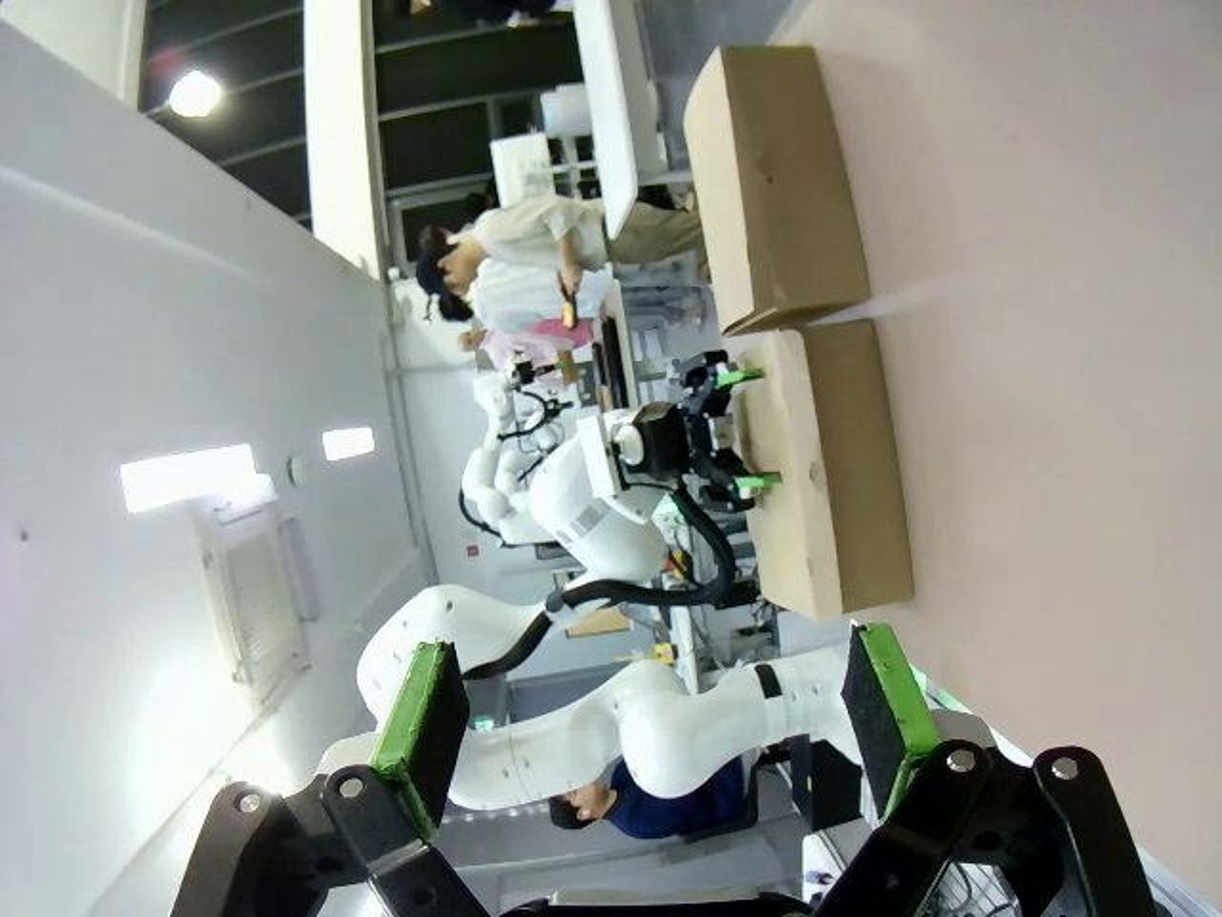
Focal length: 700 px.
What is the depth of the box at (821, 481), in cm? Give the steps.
Physical size: about 24.1 cm
Edges: (799, 331), (841, 615)
Apparent size = sqrt((841 - 799)^2 + (615 - 331)^2) = 287 px
Depth = focal length * physical size / apparent size = 700 * 24.1 / 287 = 58.8 cm
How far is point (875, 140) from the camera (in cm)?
47.7
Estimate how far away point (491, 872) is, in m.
3.926
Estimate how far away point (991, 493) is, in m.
0.423
